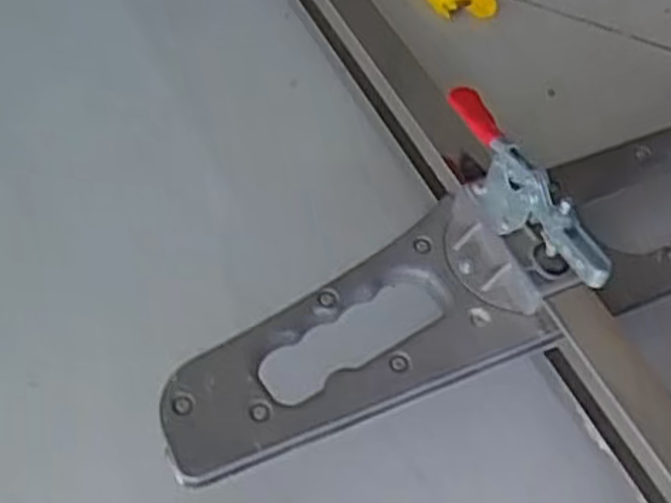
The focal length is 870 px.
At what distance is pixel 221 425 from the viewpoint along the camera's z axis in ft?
1.383

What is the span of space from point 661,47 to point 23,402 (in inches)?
19.46

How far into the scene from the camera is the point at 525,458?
483 mm

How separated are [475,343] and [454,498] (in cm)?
8.7

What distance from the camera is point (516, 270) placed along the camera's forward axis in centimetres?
47.0

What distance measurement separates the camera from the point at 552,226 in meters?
0.449

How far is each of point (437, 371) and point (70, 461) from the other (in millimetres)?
207

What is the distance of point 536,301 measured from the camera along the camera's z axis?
1.545 ft

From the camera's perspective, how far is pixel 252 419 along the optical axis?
42.6 centimetres

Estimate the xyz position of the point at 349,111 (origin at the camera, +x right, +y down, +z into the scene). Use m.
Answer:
(0.009, -0.096, 0.594)

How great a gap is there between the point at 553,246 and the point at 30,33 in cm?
39.8

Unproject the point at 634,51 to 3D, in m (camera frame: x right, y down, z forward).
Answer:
(0.216, -0.144, 0.634)

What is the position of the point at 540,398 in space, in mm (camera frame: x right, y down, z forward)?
(112, 80, 484)

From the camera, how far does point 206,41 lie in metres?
0.622

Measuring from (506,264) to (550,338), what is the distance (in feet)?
0.147

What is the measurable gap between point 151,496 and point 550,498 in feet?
0.708

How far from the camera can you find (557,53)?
633 millimetres

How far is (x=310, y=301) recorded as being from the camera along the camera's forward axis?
465 mm

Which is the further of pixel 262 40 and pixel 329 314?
pixel 262 40

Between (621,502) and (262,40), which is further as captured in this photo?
(262,40)
